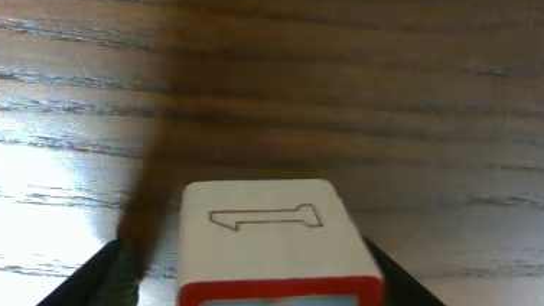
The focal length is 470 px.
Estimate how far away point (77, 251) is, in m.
0.096
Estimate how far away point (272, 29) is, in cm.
8.6
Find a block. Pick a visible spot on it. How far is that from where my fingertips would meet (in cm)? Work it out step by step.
Where the fingertips would meet: pixel (229, 275), depth ~ 9.5 cm
Block: pixel (279, 272), depth ~ 6.7 cm
Forward = object depth - fingertip depth = 6.7 - 9.5 = -2.8 cm
Right of the fingertips ~ 0.7 cm
Down from the fingertips ~ -1.1 cm
Straight-line distance = sqrt(forward**2 + right**2 + down**2) = sqrt((-2.8)**2 + 0.7**2 + (-1.1)**2) = 3.1 cm
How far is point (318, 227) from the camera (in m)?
0.078
